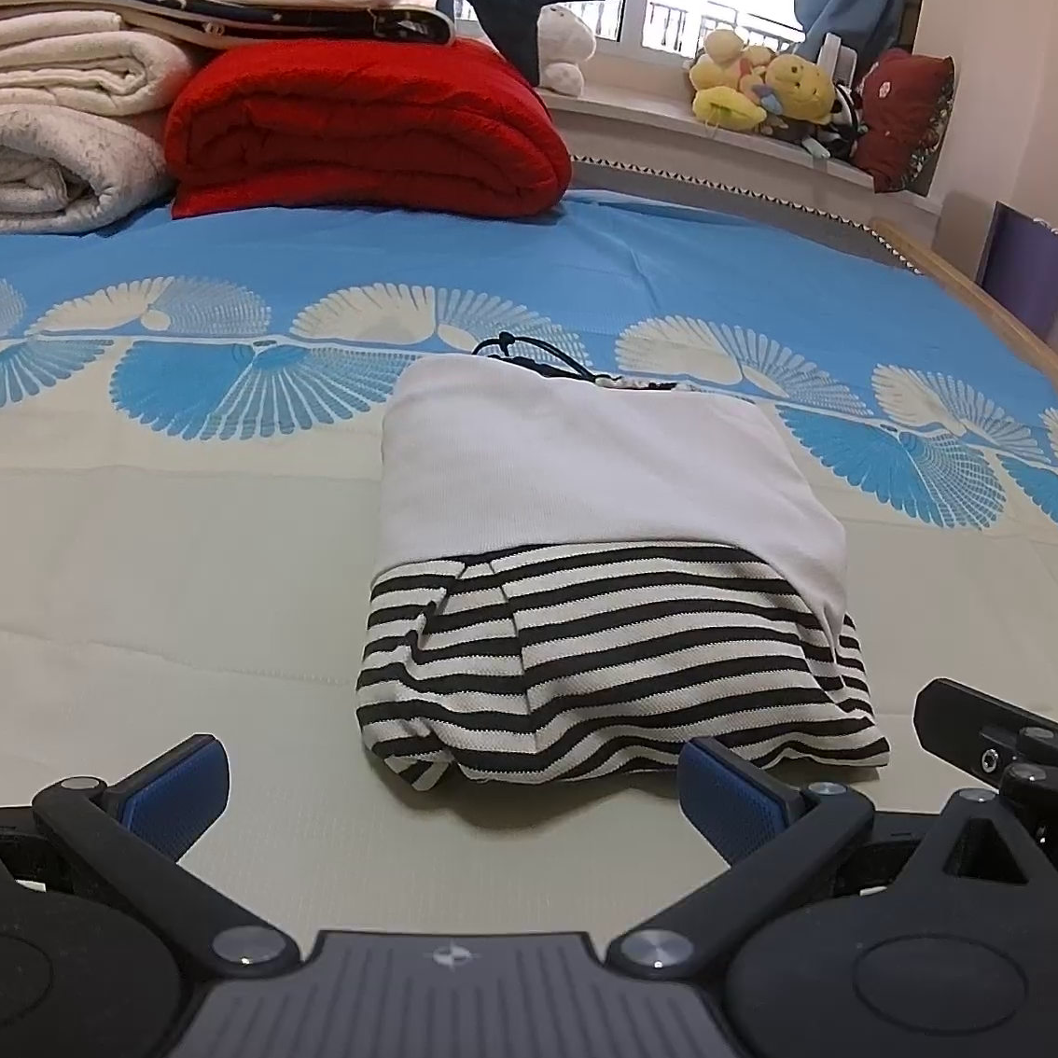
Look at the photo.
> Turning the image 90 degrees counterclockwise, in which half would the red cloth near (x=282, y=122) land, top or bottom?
Bottom
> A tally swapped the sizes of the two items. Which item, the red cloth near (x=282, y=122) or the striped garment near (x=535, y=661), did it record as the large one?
The striped garment
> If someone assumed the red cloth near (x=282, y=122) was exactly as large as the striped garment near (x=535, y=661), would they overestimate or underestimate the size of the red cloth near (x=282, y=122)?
Underestimate
